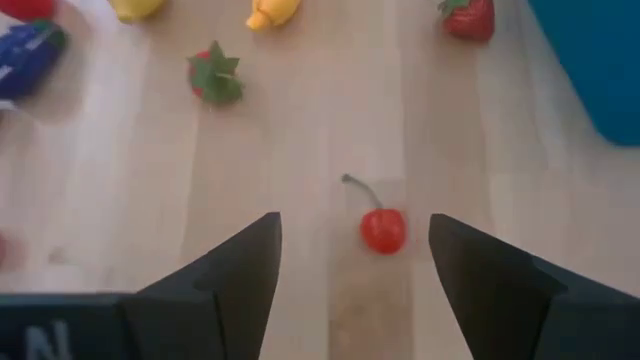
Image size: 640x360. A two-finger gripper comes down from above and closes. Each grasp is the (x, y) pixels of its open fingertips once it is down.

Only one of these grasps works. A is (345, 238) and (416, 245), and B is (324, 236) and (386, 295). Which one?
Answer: A

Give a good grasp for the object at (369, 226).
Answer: [[350, 206], [415, 260]]

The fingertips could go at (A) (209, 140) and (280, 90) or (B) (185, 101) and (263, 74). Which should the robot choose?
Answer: B

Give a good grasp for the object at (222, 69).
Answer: [[188, 108], [257, 61]]

